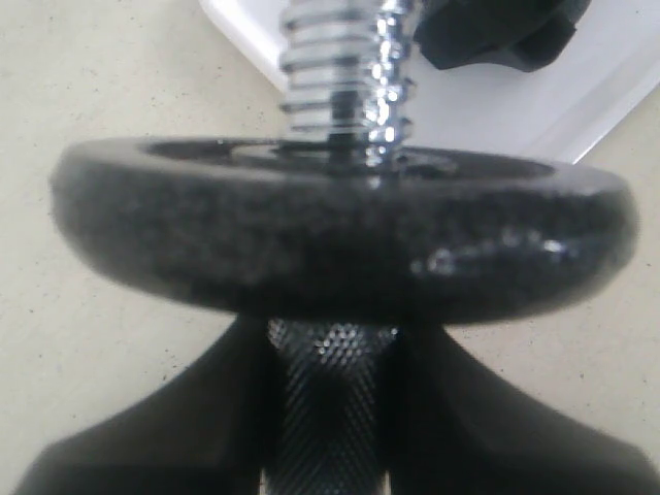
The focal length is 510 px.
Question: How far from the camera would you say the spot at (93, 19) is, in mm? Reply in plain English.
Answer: From the lens, the spot at (93, 19) is about 286 mm away.

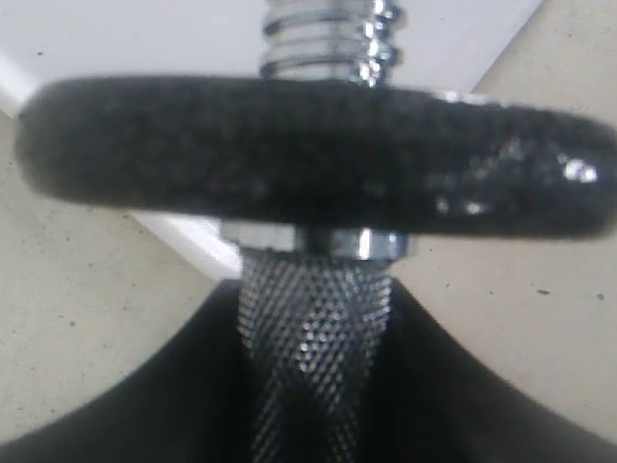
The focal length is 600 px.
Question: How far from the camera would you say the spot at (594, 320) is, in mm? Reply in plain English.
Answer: From the lens, the spot at (594, 320) is about 230 mm away.

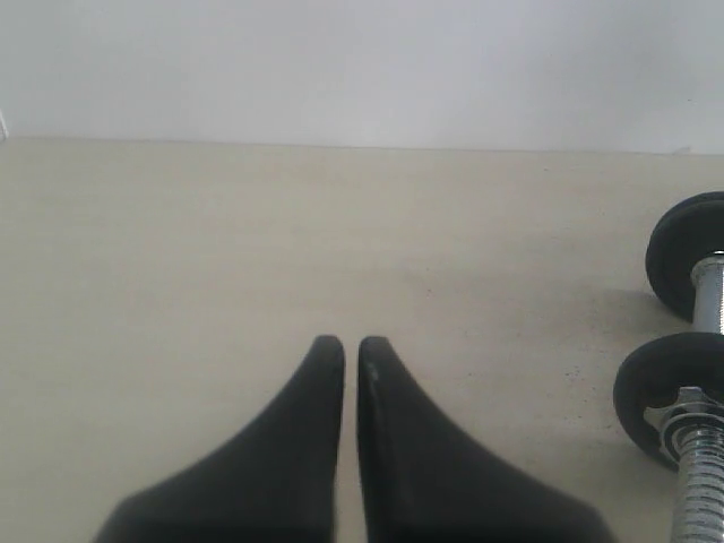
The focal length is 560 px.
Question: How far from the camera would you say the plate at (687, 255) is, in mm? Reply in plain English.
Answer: From the lens, the plate at (687, 255) is about 395 mm away.

